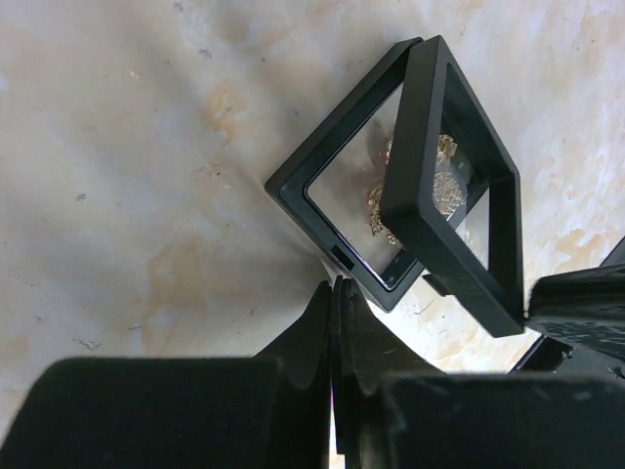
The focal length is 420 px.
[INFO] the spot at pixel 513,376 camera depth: 3.2 cm
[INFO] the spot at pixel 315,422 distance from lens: 5.0 cm
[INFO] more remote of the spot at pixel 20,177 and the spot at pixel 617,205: the spot at pixel 617,205
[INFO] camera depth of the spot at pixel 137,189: 11.3 cm
